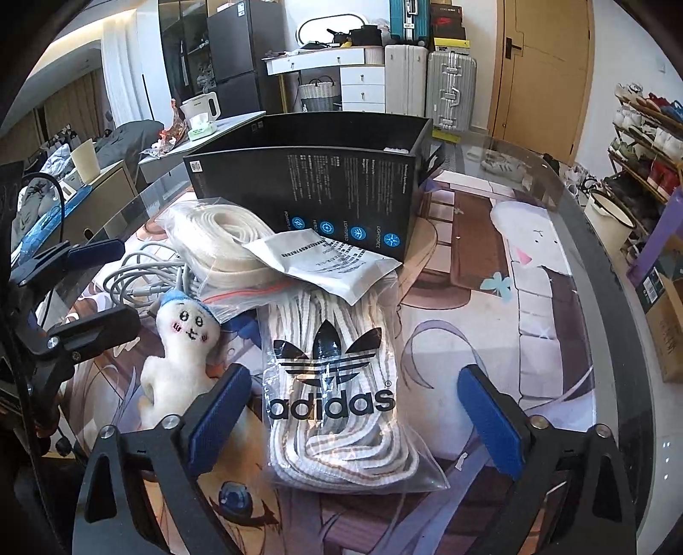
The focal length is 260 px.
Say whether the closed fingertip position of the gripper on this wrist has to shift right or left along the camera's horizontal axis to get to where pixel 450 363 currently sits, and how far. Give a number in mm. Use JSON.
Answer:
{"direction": "right", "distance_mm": 47}

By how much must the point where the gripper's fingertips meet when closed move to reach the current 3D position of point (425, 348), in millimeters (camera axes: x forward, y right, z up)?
(1, 36, 10)

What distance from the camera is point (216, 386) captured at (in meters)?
0.09

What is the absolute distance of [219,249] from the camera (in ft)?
0.38

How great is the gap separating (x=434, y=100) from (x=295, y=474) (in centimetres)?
206.1

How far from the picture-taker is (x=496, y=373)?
0.387 ft

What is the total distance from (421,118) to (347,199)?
12.3 centimetres

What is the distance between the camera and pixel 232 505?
0.08 m

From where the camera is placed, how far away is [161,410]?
77 mm

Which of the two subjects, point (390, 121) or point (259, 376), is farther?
point (390, 121)

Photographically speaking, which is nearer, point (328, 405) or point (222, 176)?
point (328, 405)

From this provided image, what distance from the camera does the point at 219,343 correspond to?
0.439 feet

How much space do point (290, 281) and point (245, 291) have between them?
2.3 centimetres

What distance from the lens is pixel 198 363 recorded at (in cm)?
10.5

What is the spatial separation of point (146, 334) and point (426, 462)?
7.23 inches

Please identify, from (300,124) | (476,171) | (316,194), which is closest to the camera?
(316,194)

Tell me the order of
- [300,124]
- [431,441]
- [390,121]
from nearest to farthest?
1. [431,441]
2. [390,121]
3. [300,124]

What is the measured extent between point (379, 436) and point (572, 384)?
0.12 metres

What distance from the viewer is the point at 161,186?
1.083 feet

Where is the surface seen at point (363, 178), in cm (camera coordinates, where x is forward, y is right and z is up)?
(13.1, 0.5, 6.3)

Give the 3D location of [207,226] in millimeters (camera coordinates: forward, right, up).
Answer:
(121, -78, 37)

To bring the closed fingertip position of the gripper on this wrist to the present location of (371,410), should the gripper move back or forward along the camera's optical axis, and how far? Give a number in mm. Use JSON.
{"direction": "back", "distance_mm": 43}

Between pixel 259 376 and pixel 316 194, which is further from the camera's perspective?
pixel 316 194

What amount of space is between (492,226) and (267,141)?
0.794 feet

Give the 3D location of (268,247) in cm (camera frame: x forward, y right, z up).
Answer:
(12.3, -4.2, 2.4)

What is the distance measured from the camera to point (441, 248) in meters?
0.18

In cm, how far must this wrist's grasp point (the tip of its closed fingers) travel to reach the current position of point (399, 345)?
2.5
